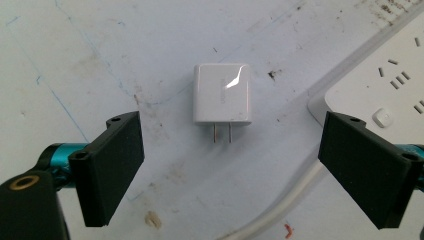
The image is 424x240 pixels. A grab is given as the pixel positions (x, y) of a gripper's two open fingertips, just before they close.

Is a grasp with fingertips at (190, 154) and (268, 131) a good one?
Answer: No

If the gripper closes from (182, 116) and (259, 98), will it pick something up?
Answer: Yes

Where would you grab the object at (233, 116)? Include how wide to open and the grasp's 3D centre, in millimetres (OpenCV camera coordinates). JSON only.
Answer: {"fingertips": [[183, 100], [258, 99]], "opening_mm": 66, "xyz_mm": [8, -18, 193]}

